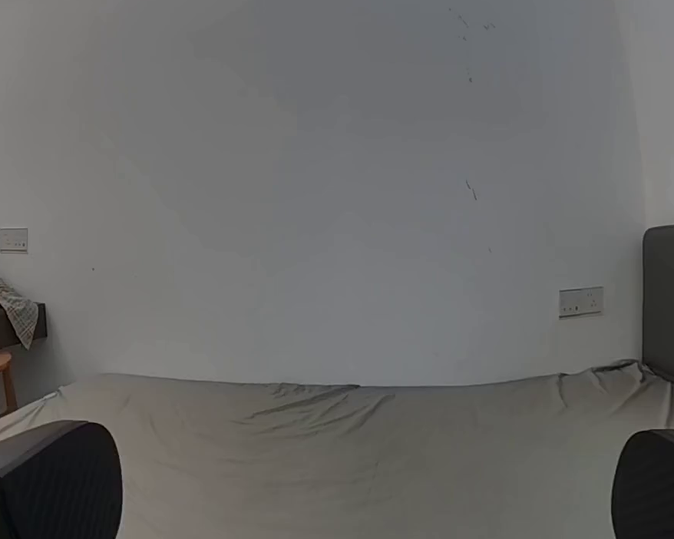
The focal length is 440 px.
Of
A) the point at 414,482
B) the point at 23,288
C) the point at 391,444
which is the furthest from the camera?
the point at 23,288

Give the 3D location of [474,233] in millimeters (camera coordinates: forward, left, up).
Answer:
(1392, -454, 115)

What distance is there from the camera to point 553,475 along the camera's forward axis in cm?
76.3

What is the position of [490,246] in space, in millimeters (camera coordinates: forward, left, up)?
(1391, -510, 71)

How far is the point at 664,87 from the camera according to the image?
44.27 inches

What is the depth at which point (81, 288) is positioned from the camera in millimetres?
1507

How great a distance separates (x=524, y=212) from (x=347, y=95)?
0.73 metres

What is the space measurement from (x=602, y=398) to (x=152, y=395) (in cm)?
137.7

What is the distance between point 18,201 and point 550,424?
2058mm

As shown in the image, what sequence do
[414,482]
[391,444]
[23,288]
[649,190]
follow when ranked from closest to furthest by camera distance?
[414,482] < [391,444] < [649,190] < [23,288]

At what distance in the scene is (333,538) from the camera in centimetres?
64.2

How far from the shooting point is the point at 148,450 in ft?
3.06

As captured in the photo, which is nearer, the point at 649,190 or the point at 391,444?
the point at 391,444

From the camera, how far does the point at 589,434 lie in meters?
0.90

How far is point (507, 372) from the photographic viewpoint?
4.614ft

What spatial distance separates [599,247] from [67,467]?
5.318 ft

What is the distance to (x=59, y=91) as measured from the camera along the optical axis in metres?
1.48

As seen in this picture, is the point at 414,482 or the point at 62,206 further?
the point at 62,206

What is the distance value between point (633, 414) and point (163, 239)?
1.56 m

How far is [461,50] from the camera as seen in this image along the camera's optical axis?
4.469ft

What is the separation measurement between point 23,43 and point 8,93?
0.795 ft

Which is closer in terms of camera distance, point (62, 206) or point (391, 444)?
point (391, 444)

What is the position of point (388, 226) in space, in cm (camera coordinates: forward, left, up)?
(141.2, -16.6, 14.0)
